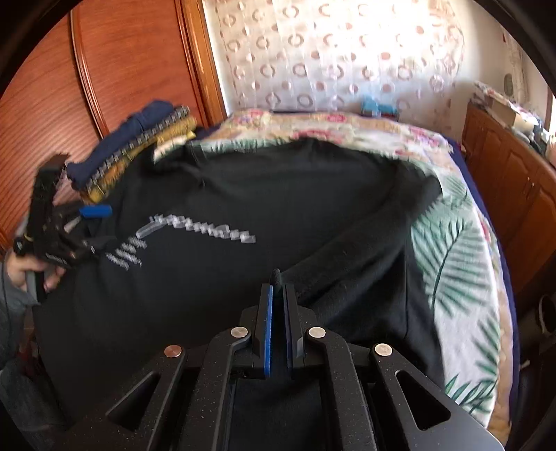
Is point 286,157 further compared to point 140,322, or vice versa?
point 286,157

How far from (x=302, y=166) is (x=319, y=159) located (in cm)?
2.5

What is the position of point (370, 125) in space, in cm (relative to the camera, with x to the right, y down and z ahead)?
(50.3, -60.9, 98.8)

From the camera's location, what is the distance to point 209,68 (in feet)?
5.076

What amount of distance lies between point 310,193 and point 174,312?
0.165 meters

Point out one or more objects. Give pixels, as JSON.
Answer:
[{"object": "floral bedspread", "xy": [459, 264]}]

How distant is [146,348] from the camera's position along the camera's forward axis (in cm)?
12.1

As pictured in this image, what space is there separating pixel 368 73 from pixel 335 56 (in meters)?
0.306

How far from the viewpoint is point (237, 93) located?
5.959 ft

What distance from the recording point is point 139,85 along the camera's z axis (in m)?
0.662

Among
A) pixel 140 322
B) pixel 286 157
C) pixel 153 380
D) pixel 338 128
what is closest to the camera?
pixel 153 380

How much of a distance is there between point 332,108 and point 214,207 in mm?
1903

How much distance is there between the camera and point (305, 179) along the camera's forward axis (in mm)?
227

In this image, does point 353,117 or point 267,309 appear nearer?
point 267,309

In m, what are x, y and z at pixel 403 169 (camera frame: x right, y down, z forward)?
(0.144, -0.077, 0.209)

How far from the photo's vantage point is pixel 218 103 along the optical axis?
6.132ft

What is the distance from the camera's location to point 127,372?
106mm

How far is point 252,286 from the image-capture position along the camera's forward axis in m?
0.154
